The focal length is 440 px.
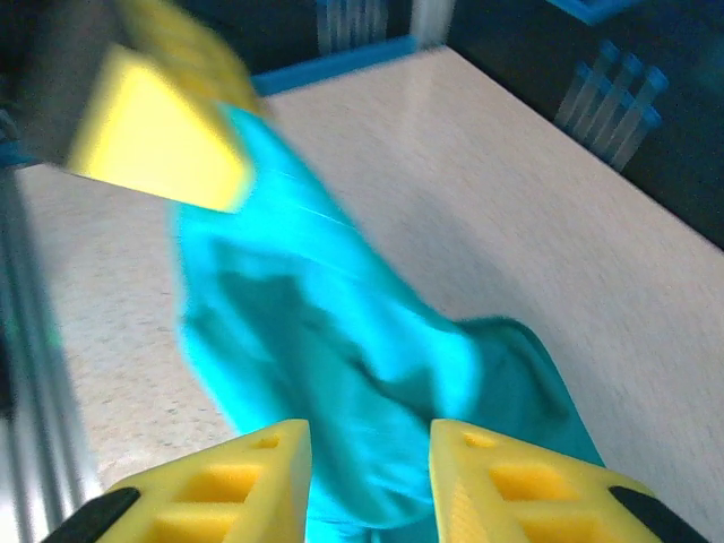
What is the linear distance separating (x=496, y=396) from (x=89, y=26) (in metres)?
0.356

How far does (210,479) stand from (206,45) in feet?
0.412

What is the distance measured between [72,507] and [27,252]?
28.6cm

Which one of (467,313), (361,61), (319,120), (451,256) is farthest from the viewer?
(361,61)

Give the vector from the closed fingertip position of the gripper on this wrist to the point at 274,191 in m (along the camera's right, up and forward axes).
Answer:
(-0.024, 0.056, 0.021)

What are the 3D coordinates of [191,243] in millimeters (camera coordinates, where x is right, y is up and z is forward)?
(-49, 9, 127)

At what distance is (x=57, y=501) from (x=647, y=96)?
2.452 feet

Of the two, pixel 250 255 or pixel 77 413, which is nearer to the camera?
pixel 250 255

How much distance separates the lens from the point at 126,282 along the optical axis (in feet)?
1.530

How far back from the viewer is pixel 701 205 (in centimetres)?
54.1

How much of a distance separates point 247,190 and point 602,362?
43.7cm

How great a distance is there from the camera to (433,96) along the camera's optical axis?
70.0 centimetres

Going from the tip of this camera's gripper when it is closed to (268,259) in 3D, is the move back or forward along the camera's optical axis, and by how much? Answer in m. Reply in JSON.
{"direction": "forward", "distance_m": 0.036}

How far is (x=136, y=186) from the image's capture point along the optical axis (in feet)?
0.371

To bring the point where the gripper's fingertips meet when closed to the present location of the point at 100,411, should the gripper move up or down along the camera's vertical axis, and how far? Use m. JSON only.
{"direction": "down", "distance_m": 0.084}

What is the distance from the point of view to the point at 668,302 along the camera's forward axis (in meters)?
0.489

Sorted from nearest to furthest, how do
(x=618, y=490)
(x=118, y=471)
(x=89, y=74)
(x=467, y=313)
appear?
1. (x=618, y=490)
2. (x=89, y=74)
3. (x=118, y=471)
4. (x=467, y=313)

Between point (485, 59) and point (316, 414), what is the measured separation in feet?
2.510

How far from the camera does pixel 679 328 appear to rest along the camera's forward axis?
0.470 m

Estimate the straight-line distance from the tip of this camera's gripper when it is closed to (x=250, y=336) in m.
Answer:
0.057

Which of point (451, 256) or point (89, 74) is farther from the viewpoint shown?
point (451, 256)

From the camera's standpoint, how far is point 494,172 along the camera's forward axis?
0.601 m

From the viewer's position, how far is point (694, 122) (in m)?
0.515

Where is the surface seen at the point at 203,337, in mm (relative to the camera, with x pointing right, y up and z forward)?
(-49, -19, 134)

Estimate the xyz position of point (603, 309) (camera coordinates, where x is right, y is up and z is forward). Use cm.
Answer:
(26.1, -3.6, 47.9)

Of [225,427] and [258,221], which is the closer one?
[258,221]

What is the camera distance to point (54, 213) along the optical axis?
51.8cm
